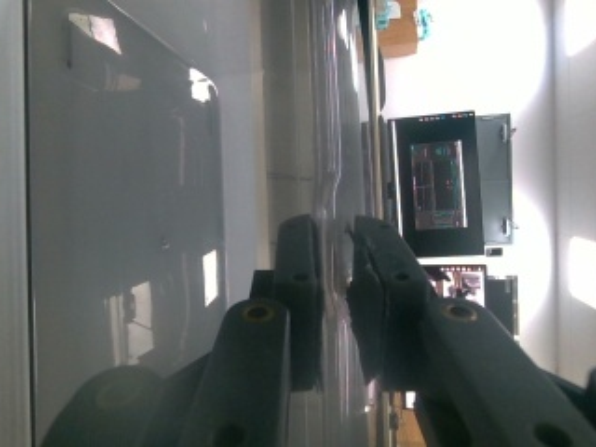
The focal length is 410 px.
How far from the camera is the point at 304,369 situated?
8.0 centimetres

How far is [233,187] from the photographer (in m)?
0.316

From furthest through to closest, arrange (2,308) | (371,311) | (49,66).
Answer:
(49,66) > (2,308) > (371,311)

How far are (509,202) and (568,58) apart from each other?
132.2 centimetres

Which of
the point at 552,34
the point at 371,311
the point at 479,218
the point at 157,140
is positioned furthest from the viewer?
the point at 552,34

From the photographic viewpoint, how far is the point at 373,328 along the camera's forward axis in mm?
81

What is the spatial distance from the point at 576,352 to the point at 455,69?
277.8 cm

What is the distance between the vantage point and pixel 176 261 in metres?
0.233

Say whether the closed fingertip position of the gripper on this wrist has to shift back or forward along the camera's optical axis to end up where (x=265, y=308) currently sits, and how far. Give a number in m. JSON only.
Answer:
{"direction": "back", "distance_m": 0.040}

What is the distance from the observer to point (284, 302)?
0.256ft

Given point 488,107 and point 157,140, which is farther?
point 488,107

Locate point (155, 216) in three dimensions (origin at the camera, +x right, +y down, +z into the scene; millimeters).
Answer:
(-75, -3, 215)

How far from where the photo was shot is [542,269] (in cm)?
378.1

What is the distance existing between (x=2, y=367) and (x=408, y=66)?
420.1 centimetres

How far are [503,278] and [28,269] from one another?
4.263 metres

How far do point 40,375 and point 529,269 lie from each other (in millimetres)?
4332

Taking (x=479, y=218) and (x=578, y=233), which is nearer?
(x=479, y=218)

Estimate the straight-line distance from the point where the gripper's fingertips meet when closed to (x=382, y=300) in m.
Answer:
0.037

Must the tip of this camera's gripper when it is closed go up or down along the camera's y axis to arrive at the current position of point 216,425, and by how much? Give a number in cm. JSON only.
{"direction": "down", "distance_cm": 1.7}

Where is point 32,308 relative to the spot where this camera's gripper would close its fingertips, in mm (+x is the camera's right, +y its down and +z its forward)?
(-101, 23, 28)

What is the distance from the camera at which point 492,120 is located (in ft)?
12.203

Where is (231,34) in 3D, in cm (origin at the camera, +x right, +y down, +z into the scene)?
(-5.3, -15.3, 32.6)

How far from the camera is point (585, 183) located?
331.6cm

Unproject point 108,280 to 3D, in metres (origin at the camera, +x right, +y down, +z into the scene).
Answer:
(-0.083, 0.025, 0.178)

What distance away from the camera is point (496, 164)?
12.275 ft

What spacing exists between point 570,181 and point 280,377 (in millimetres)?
4235

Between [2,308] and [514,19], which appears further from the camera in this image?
[514,19]
